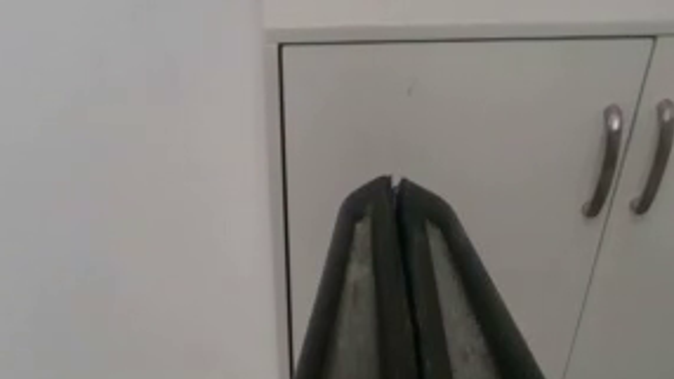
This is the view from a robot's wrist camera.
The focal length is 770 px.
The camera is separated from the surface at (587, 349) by 25.5 inches.
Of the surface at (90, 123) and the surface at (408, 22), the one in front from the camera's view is the surface at (408, 22).
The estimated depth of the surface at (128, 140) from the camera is 31.7 inches.
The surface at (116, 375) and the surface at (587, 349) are 24.4 inches apart.
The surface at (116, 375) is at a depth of 39.2 inches.
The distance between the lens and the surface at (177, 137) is 31.9 inches.
